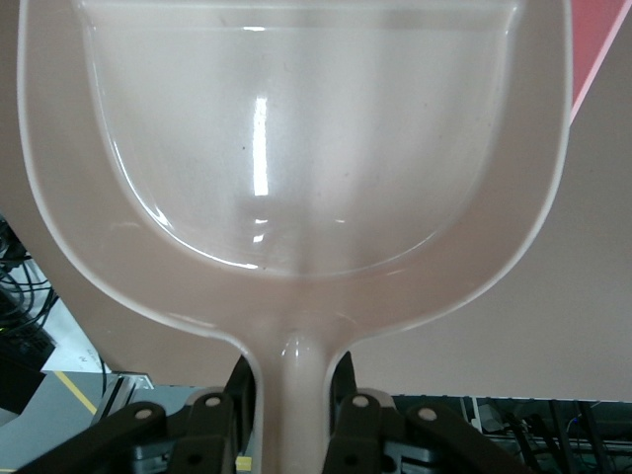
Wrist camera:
Give me the depth of the spot at pixel [412, 138]. Reply in plain English.
Measured from the camera, the spot at pixel [412, 138] is 196 mm away.
What's the depth of the bin at pixel [602, 30] in this frame? Reply in plain English.
From the viewpoint of this photo, the bin at pixel [602, 30] is 213 mm away.
Is the dustpan at pixel [297, 148] more distant from the camera than 360 mm?
No.
Please estimate how far the dustpan at pixel [297, 148] lies from the spot at pixel [159, 270]. Reply in plain English.
A string stretched from the dustpan at pixel [297, 148] to the spot at pixel [159, 270] would measure 89 mm.
Find the distance between the spot at pixel [298, 173] and the camera. Reply in plain English.
The camera sees the spot at pixel [298, 173] at a depth of 198 mm.
Range to the spot at pixel [504, 131]? Reply in plain English.
Relative to the camera, the spot at pixel [504, 131] sits at a depth of 187 mm.
Compute the depth of the spot at pixel [215, 167] in camera coordinates. Reply in plain English.
The depth of the spot at pixel [215, 167] is 197 mm.
How far does the spot at pixel [394, 282] lie from the point of view of this shot? Reply in plain English.
The estimated depth of the spot at pixel [394, 282] from the camera is 181 mm.
